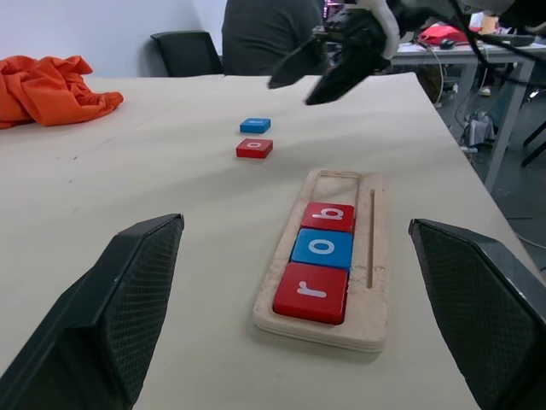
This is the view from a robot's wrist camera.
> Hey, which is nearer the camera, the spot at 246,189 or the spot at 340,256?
The spot at 340,256.
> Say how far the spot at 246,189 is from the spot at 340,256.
0.127 m.
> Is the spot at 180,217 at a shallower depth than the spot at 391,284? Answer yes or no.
Yes.
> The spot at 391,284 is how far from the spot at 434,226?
0.099 m.
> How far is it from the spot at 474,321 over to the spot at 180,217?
0.081 m.
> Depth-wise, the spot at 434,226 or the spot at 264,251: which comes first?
The spot at 434,226.
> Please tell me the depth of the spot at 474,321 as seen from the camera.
0.071 m.
